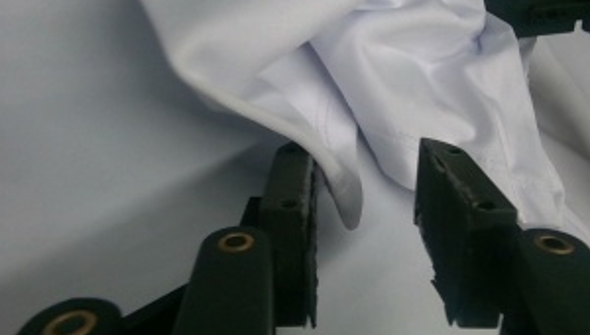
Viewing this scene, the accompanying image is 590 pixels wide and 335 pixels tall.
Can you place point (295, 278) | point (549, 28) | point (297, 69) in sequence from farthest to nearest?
point (549, 28)
point (297, 69)
point (295, 278)

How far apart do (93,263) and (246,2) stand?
60mm

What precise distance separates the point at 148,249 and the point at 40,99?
0.123 feet

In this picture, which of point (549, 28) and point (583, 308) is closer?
point (583, 308)

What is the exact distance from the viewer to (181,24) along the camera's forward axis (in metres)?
0.085

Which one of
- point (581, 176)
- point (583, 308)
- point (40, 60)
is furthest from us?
point (581, 176)

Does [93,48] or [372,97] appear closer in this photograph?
[93,48]

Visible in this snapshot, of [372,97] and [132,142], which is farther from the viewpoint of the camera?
[372,97]

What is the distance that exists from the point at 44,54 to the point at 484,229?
0.096 metres

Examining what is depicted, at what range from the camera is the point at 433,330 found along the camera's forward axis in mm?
124

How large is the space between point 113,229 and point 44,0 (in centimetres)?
5.5

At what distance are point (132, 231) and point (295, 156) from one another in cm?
3.7

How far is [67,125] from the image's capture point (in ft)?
0.300

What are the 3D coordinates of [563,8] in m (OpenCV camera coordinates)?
(0.118, -0.069, 0.174)

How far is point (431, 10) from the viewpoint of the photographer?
5.68 inches

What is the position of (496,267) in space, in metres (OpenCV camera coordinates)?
(0.035, 0.017, 0.072)

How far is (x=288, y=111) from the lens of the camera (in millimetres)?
97

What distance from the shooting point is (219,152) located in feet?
0.308

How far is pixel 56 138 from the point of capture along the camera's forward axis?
0.089 m

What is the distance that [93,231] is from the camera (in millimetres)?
86

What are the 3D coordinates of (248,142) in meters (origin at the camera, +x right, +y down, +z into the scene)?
(-0.010, -0.006, 0.099)

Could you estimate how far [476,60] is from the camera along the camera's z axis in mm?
159

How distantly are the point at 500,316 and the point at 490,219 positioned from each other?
0.019 m
